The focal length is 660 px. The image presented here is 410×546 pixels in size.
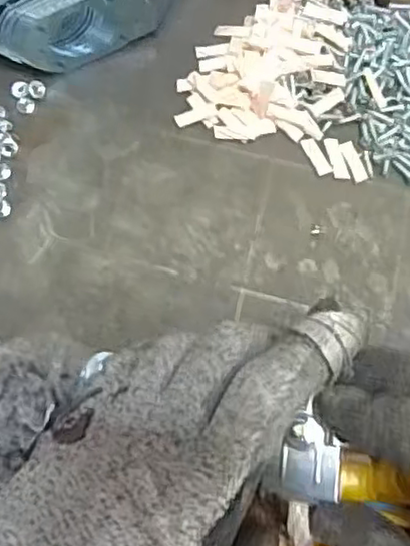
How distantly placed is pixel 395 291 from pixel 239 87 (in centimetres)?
12.3

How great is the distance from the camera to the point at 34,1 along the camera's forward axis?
28.4 cm

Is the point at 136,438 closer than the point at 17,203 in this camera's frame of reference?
Yes

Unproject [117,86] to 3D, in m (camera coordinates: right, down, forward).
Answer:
(-0.045, -0.097, 0.333)

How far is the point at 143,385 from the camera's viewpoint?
23.7cm

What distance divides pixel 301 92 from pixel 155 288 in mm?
122

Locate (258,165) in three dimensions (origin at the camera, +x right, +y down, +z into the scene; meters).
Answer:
(0.026, -0.054, 0.325)

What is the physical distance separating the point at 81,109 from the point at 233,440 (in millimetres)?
195

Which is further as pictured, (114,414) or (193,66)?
(193,66)

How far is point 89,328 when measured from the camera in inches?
12.23

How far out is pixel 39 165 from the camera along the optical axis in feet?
1.061

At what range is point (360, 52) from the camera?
329mm

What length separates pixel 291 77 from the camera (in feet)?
1.065

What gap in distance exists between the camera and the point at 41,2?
0.284m

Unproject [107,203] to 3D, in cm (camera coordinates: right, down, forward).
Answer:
(-4.8, -3.4, 32.3)

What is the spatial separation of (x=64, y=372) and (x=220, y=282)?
0.088 m

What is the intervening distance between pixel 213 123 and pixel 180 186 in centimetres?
3.6

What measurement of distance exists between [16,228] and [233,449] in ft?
0.552

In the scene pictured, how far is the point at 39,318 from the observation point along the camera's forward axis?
31.0 cm

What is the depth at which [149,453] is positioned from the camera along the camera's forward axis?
0.214 metres

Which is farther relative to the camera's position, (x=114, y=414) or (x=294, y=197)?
(x=294, y=197)
